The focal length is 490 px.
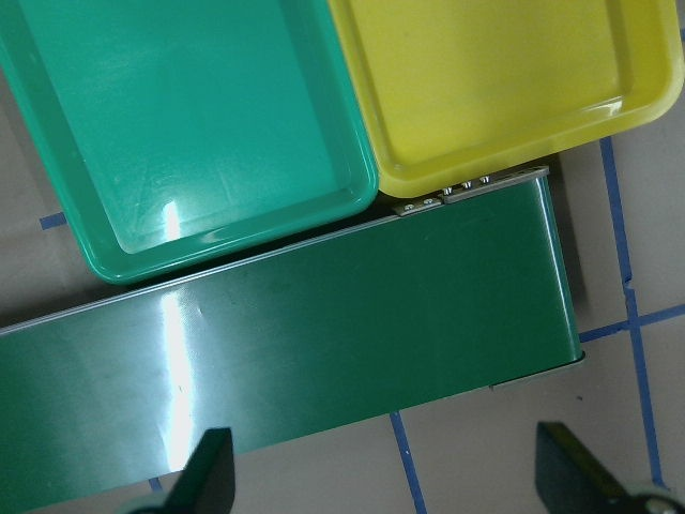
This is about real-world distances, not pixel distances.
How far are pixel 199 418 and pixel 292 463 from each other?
0.131m

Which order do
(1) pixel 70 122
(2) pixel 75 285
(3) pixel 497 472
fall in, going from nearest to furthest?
1. (1) pixel 70 122
2. (2) pixel 75 285
3. (3) pixel 497 472

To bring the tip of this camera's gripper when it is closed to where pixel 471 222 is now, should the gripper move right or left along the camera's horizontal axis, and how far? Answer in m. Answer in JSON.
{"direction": "right", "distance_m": 0.081}

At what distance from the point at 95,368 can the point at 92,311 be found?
1.86 inches

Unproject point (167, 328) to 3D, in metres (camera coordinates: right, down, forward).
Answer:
(-0.140, 0.057, 0.381)

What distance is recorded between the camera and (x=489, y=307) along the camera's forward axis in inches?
15.10

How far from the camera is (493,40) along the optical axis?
1.325ft

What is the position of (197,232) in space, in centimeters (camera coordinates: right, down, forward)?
(-13.1, -1.8, 42.9)

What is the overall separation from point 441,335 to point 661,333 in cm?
23.9

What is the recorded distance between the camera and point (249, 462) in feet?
1.579

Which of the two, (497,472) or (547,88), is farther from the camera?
(497,472)

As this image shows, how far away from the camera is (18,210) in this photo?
0.424 metres

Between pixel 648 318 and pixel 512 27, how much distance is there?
293mm

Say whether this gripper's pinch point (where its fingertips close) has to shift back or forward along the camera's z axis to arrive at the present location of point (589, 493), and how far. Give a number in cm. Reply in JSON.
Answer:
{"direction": "back", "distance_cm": 4.6}

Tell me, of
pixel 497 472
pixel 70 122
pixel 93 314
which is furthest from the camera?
pixel 497 472

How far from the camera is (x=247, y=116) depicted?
0.408 meters

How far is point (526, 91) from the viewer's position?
413 millimetres

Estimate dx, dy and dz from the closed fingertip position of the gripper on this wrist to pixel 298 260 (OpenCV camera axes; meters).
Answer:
(-0.049, -0.055, 0.213)

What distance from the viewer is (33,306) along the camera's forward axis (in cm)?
44.3

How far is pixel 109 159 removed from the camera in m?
0.415

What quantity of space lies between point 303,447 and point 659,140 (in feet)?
1.402

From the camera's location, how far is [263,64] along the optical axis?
399 mm

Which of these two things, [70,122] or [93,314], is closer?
[93,314]

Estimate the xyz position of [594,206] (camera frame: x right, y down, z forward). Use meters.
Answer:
(0.217, -0.042, 0.437)

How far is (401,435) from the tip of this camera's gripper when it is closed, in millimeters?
343

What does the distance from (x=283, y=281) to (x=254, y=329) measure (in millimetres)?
45

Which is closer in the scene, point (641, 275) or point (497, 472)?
point (641, 275)
